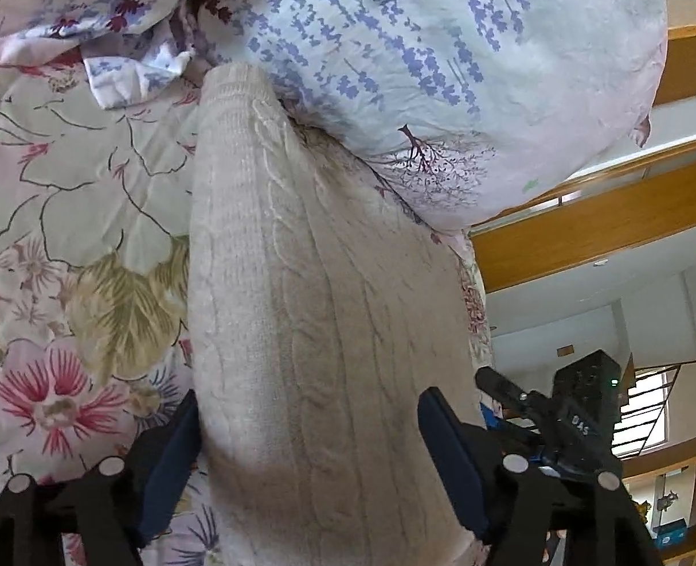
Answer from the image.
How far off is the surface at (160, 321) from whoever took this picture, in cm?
10.8
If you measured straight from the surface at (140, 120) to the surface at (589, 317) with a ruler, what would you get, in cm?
542.3
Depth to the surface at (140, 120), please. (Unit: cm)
11.9
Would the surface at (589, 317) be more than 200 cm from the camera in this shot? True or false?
true
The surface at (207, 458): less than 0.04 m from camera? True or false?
false
